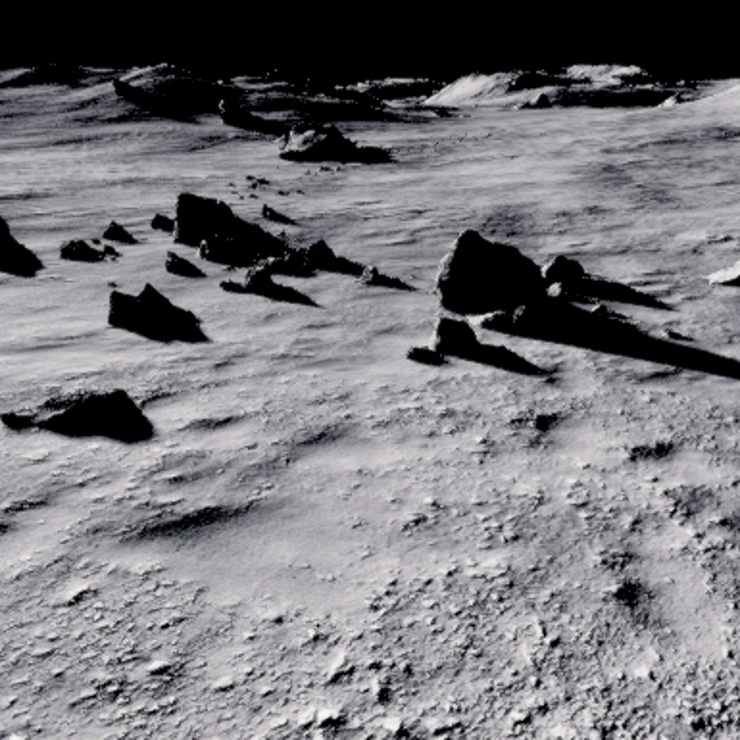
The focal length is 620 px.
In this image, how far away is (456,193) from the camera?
90.7 feet

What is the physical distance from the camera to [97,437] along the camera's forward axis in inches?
223

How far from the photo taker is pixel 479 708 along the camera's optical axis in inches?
103

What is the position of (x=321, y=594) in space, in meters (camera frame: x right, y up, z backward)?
(-0.28, -1.30, -3.41)

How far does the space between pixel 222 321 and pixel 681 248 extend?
12.0 meters

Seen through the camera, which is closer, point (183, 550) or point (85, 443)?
point (183, 550)

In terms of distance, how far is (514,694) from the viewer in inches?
106

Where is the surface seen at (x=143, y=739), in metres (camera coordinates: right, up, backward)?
(-0.96, -1.57, -2.47)

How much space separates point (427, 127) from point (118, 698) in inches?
3289

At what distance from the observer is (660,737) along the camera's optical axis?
2474 mm

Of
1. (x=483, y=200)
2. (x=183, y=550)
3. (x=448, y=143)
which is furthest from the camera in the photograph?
(x=448, y=143)

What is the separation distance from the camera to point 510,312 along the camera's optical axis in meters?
9.68

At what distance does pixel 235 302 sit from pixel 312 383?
189 inches

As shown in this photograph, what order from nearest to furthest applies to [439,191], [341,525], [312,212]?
[341,525]
[312,212]
[439,191]

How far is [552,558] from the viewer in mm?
3786

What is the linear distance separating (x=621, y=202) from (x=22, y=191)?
88.2 feet

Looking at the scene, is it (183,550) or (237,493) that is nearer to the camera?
(183,550)

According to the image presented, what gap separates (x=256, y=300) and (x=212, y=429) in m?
6.06

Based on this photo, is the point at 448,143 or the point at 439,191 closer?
the point at 439,191

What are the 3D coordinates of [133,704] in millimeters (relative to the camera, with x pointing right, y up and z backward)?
(-1068, -1513, -2645)

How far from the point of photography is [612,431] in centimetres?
587

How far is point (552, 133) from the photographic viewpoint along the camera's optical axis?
201 feet

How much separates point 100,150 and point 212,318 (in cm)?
5530
